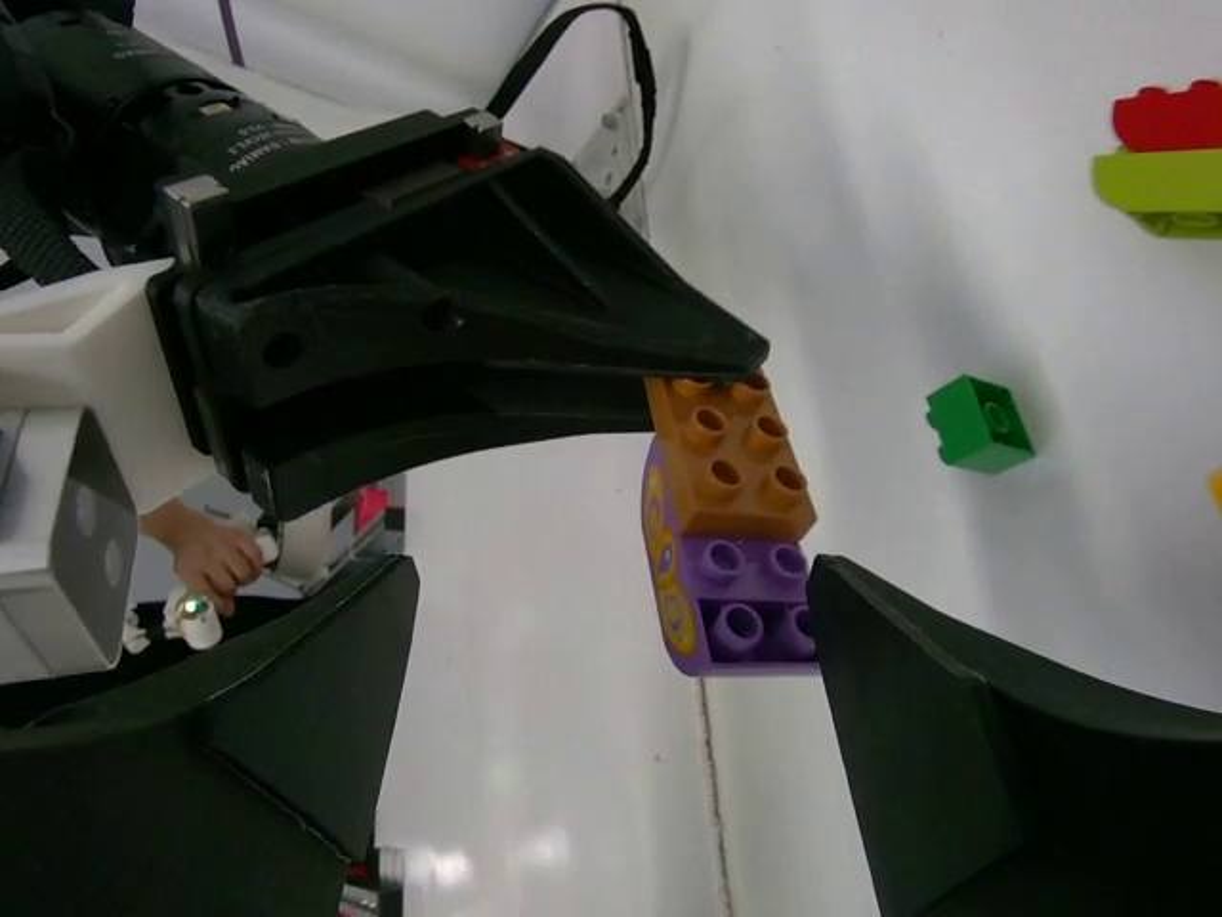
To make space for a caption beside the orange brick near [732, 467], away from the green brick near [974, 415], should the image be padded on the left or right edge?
left
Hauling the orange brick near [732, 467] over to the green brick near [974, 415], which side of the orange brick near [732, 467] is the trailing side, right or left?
left
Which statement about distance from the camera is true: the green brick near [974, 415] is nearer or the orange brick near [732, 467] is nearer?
the orange brick is nearer
